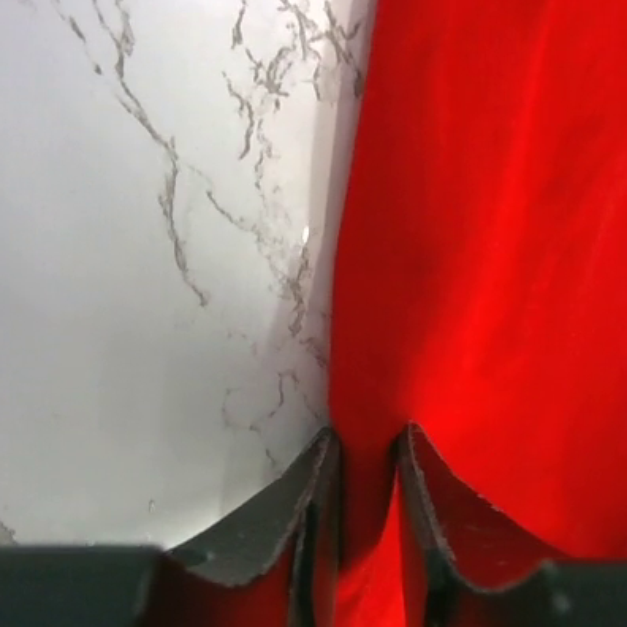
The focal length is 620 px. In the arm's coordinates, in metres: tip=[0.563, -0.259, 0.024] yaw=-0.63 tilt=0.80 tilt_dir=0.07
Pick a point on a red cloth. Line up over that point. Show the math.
Red cloth: at (594, 157)
Spot straight below the gripper: (366, 434)
Gap right in the picture ≈ 0.077 m
Gap up in the picture ≈ 0.059 m
Picture right, in the arm's axes = (cos(yaw), sin(yaw)) = (cos(-0.63), sin(-0.63)) = (0.808, -0.589)
Picture up, in the arm's axes = (-sin(yaw), cos(yaw)) = (0.589, 0.808)
Move = gap right · picture right + gap up · picture up = 0.077 · (0.808, -0.589) + 0.059 · (0.589, 0.808) = (0.097, 0.002) m
Goal = tip + move = (0.563, -0.259) + (0.097, 0.002) = (0.660, -0.257) m
Distance to move = √(0.097² + 0.002²) = 0.097 m
Already lined up (within 0.02 m)? 0.097 ≥ 0.02, so no
